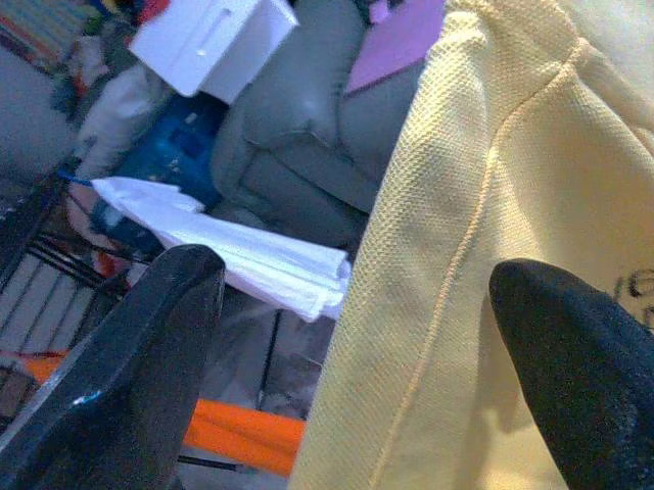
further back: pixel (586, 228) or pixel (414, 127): pixel (586, 228)
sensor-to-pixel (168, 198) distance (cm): 89.4
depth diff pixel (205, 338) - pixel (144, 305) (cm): 2.2
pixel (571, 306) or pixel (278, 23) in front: pixel (571, 306)
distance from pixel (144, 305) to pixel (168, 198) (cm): 89.1
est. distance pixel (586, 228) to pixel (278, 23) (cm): 102.2
